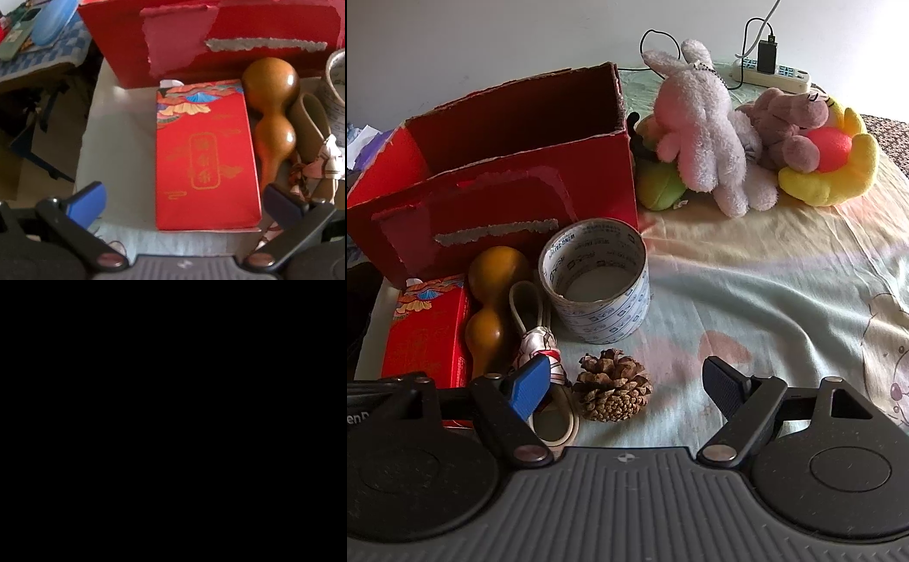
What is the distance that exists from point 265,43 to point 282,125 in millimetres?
76

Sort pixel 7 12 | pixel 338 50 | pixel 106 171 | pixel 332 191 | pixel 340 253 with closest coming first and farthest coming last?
pixel 340 253
pixel 332 191
pixel 338 50
pixel 106 171
pixel 7 12

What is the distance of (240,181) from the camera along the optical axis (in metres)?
0.190

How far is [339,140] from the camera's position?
0.669 ft

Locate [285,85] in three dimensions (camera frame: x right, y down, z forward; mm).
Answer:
(98, -46, 205)

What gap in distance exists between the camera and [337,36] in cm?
18.4

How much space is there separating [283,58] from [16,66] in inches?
17.13

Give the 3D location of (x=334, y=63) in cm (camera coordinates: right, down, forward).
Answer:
(15.4, -7.2, 20.1)

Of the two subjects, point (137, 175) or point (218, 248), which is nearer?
point (218, 248)

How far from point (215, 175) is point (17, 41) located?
0.450 m

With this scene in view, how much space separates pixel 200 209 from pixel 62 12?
1.360ft

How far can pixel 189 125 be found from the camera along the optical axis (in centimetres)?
22.1

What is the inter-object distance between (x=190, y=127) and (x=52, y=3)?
408mm

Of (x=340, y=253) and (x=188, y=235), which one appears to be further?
(x=188, y=235)

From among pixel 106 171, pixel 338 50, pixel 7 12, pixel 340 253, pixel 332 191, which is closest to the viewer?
pixel 340 253

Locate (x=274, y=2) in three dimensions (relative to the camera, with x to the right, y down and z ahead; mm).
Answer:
(78, -106, 166)

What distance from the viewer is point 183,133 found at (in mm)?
219

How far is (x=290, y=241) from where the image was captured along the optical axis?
6.5 cm

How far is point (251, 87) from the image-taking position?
218 millimetres

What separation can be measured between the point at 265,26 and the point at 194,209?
6.32 inches

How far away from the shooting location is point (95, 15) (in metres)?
0.192

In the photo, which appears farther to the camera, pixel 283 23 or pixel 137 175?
pixel 137 175

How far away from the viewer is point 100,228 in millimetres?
238
